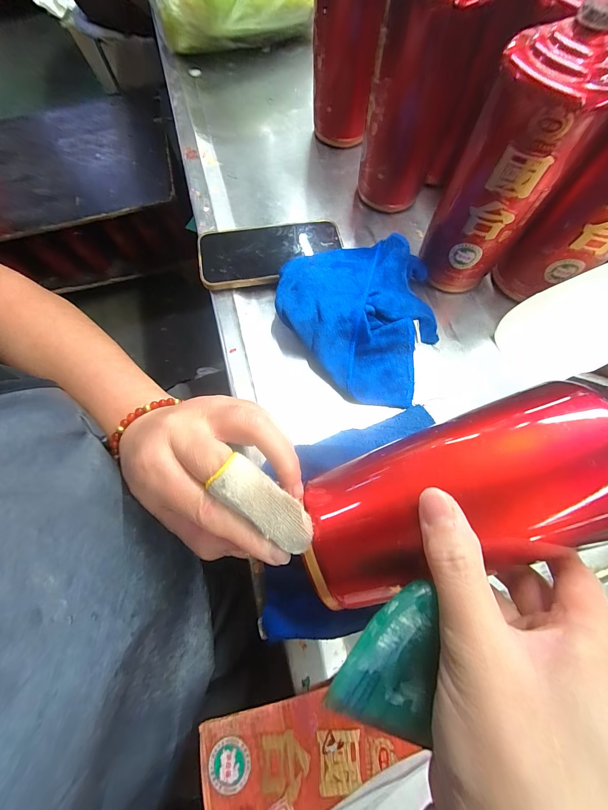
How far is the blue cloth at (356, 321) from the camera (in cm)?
29.0
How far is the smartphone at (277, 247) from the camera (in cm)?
33.6
